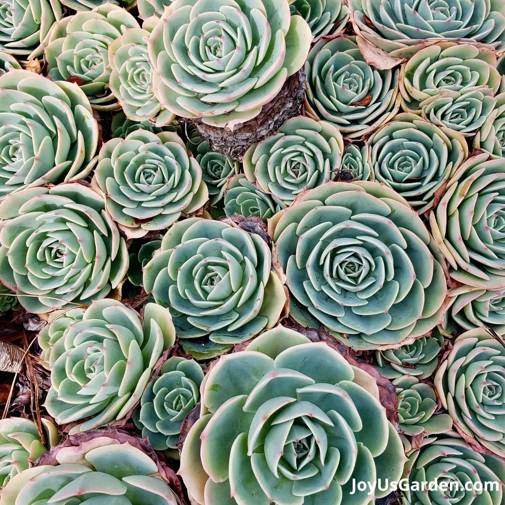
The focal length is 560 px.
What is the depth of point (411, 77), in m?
0.495
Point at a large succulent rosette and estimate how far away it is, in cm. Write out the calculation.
Position in the image: (359, 264)
Opposite edges: (294, 203), (429, 329)
Apparent span = sqrt((429 - 294)^2 + (329 - 203)^2) = 185 px
Real span: about 14.3 cm
Depth = focal length * real span / apparent span = 560 * 14.3 / 185 = 43.3 cm
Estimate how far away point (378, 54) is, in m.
0.501
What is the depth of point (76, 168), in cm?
50.5
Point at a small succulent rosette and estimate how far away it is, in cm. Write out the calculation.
Position in the image: (104, 362)
Opposite edges: (55, 419), (155, 304)
Apparent span = sqrt((155 - 55)^2 + (419 - 304)^2) = 152 px
Real span: about 11.2 cm
Depth = focal length * real span / apparent span = 560 * 11.2 / 152 = 41.3 cm
